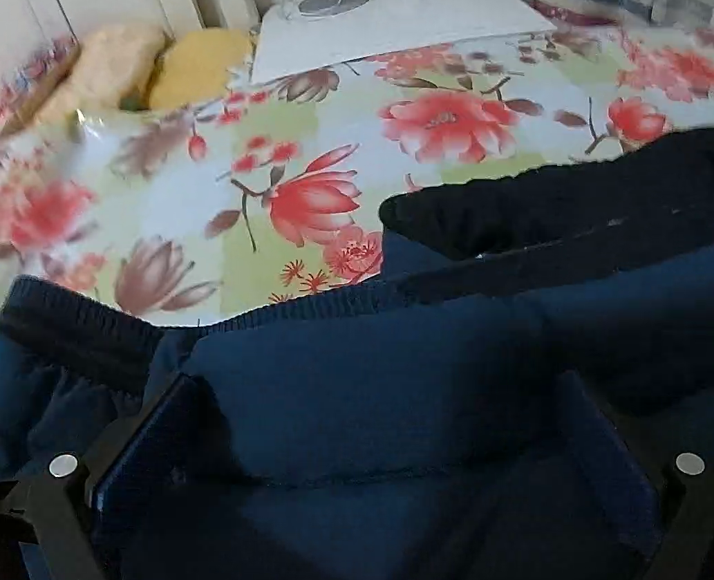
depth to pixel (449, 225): 146 mm
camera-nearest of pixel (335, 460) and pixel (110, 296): Pixel (335, 460)
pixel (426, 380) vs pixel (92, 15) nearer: Pixel (426, 380)
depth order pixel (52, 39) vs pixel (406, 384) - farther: Pixel (52, 39)
